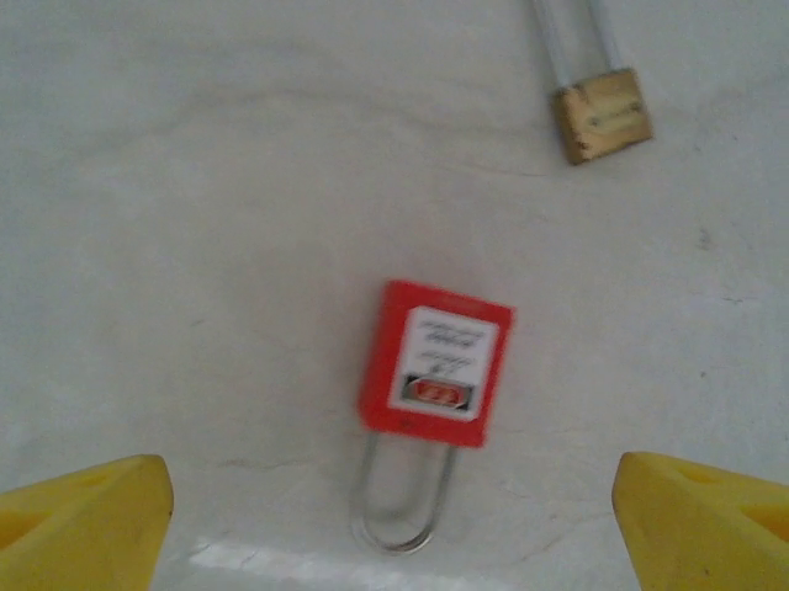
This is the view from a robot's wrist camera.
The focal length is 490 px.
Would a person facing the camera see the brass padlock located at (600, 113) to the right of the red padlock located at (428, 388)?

no

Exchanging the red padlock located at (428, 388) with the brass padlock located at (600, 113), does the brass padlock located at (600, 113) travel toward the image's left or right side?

left

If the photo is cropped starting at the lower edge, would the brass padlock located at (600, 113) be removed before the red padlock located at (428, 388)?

no

